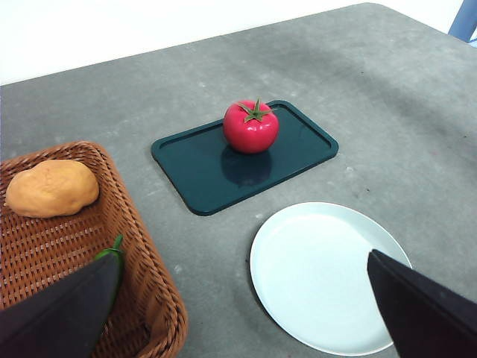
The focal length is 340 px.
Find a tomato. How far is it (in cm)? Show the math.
Pixel: (251, 127)
Endpoints: (223, 127), (279, 127)
Size in the image = 279 - 223 = 56 px
Physical size ~ 8.3 cm
Depth = focal length * physical size / size in the image = 340 * 8.3 / 56 = 50.4 cm
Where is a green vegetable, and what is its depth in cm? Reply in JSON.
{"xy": [118, 242], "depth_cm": 36.0}
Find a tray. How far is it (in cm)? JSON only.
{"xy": [194, 171], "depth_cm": 48.9}
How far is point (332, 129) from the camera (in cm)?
58.9
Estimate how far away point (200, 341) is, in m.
0.34
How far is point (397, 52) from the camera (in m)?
0.82
